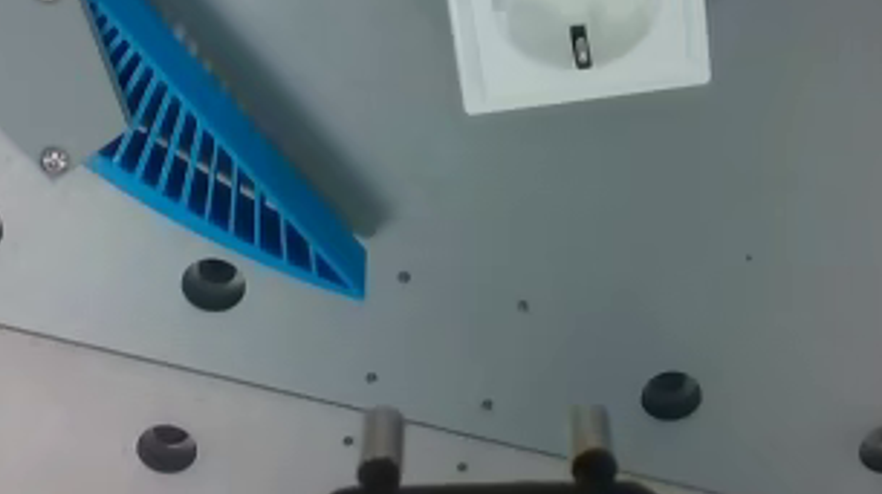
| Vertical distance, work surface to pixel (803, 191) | 0.0 inches |
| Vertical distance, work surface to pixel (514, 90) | 2.0 inches |
